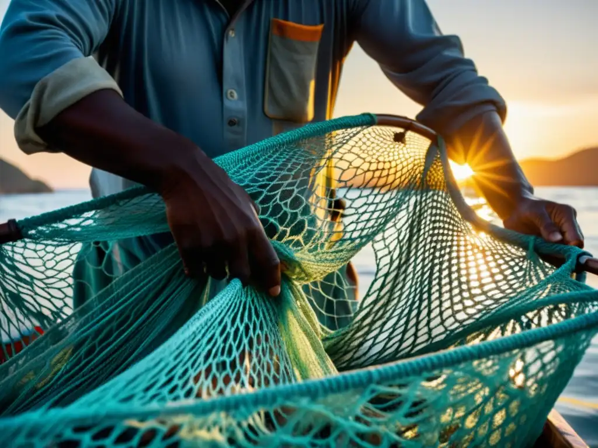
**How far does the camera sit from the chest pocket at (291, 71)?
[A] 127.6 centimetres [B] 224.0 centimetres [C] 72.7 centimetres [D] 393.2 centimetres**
A

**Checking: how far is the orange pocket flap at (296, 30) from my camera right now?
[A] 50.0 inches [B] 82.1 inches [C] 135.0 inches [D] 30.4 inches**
A

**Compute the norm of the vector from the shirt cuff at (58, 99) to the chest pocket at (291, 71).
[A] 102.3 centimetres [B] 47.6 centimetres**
B

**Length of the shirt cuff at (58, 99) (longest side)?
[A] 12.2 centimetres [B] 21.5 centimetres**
A

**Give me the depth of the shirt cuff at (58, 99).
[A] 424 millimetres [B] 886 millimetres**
B

